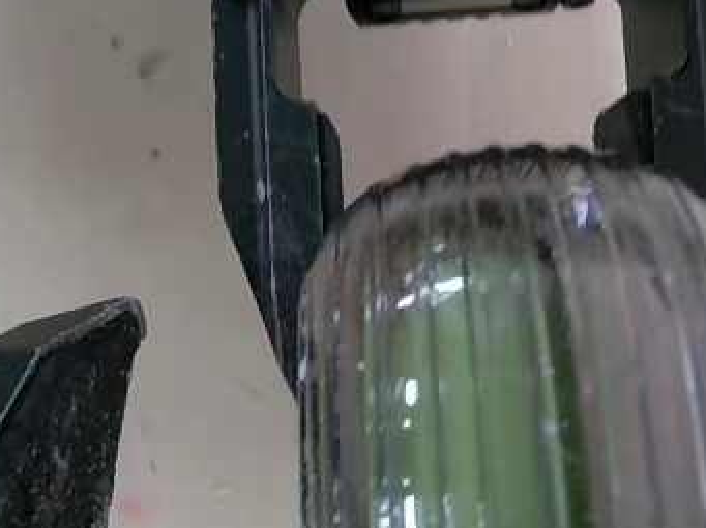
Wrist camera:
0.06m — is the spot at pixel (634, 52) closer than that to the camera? no
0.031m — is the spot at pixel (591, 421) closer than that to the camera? no
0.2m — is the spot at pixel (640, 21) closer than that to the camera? yes
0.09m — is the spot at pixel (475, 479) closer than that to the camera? yes
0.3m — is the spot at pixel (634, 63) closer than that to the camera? yes
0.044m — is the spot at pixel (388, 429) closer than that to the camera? no
